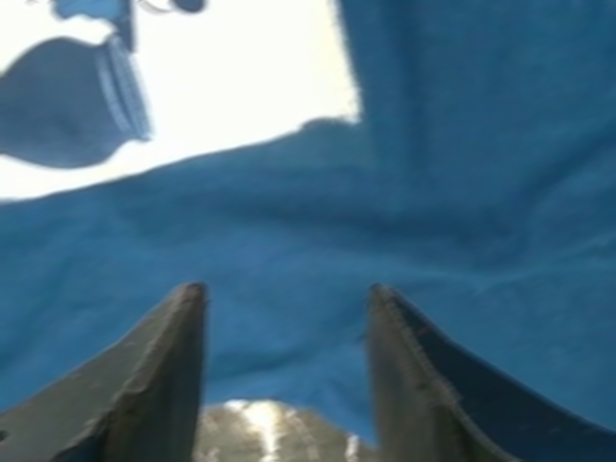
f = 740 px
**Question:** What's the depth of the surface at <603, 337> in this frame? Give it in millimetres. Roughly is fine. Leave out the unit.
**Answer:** 320

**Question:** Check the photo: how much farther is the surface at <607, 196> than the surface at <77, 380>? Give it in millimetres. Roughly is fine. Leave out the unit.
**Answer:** 204

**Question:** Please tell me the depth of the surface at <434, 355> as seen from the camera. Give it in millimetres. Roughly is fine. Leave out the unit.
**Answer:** 104

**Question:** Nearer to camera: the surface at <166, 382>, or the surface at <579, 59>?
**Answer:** surface at <166, 382>

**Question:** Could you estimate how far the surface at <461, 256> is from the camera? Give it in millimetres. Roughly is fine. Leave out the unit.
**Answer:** 317

